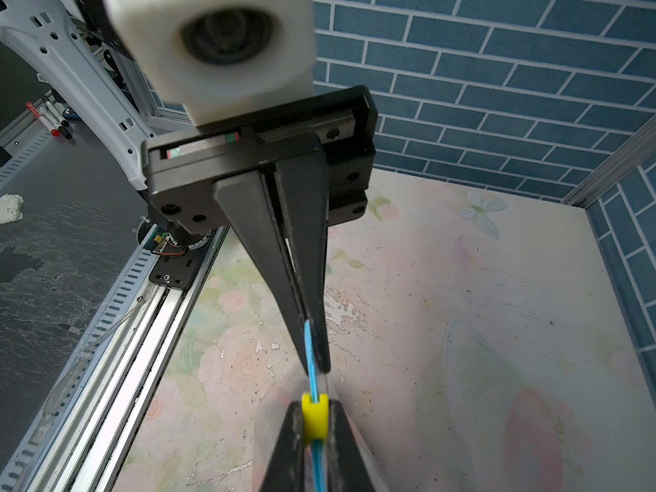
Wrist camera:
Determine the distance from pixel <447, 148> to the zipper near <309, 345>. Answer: The segment joining pixel <447, 148> and the zipper near <309, 345> has a length of 63.6 centimeters.
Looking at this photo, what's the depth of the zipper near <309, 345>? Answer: The zipper near <309, 345> appears at a camera distance of 9.8 centimeters.
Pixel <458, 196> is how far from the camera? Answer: The distance from the camera to pixel <458, 196> is 60.9 centimeters.
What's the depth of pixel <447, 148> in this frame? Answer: The distance from the camera to pixel <447, 148> comes out to 62.8 centimeters.
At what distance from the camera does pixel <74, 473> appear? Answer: The range from the camera to pixel <74, 473> is 31.5 centimeters.
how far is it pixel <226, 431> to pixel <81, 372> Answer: The real-world distance between pixel <226, 431> and pixel <81, 372> is approximately 22.9 centimeters.
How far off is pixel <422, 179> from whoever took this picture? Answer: In this image, the depth of pixel <422, 179> is roughly 62.8 centimeters.
